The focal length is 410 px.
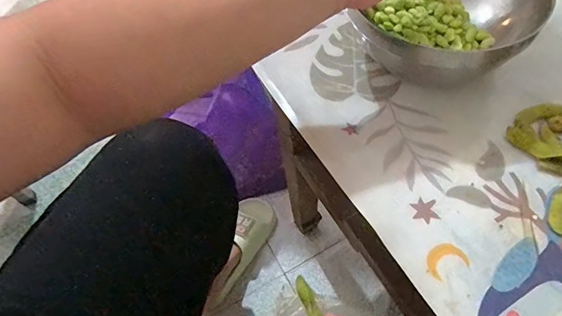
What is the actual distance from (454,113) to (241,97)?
0.452 metres

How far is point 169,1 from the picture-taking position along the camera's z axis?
272 mm

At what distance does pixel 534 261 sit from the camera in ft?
0.946

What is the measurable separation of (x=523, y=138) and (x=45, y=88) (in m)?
0.357

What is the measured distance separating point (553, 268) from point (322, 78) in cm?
25.4

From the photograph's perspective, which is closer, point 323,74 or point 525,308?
point 525,308

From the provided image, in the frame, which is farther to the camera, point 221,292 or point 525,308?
point 221,292

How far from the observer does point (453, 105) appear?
14.60 inches

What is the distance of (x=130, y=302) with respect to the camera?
0.442 meters

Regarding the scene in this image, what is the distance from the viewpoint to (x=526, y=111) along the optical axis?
352mm

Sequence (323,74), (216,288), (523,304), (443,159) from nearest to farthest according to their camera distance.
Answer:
(523,304) < (443,159) < (323,74) < (216,288)

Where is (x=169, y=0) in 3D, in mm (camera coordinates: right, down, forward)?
(-72, -103, 272)

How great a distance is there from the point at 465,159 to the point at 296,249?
1.826ft

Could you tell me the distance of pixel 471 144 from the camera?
1.141 ft

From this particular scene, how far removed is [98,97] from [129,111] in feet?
0.079

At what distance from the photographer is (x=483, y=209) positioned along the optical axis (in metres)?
0.312

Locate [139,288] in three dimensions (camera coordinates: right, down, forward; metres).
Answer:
(-0.150, 0.141, 0.447)

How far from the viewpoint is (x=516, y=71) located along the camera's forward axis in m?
0.386

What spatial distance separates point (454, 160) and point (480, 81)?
0.325 feet

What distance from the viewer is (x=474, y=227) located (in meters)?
0.305

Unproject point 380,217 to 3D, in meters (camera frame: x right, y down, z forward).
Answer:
(0.080, 0.048, 0.318)

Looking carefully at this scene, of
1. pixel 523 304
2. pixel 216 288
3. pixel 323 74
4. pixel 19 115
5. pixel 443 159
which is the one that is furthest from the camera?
pixel 216 288

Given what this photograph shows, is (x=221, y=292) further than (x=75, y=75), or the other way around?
(x=221, y=292)
